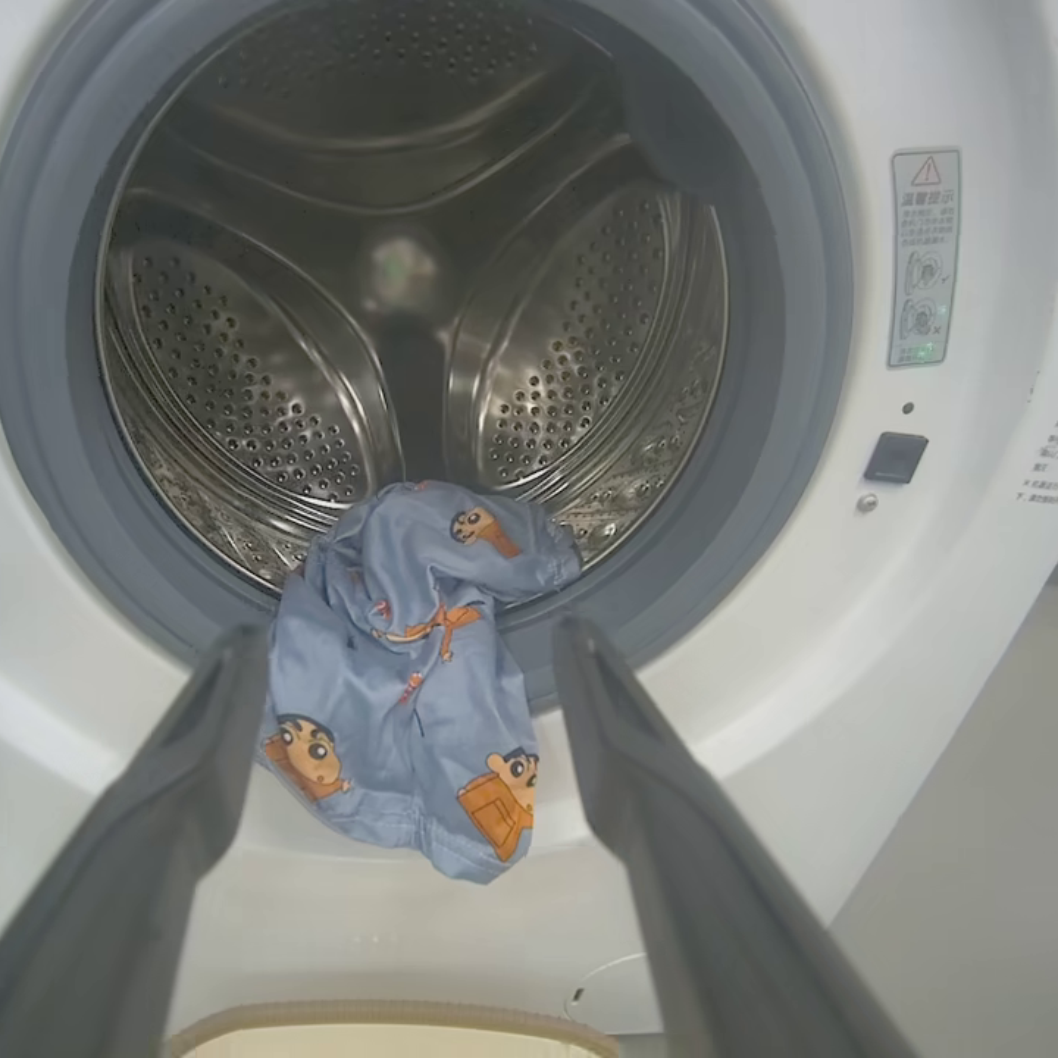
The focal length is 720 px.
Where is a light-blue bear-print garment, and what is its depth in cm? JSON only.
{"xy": [401, 751], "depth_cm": 32.7}
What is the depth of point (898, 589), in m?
0.324
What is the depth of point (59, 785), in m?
0.326
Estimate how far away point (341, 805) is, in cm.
32.1
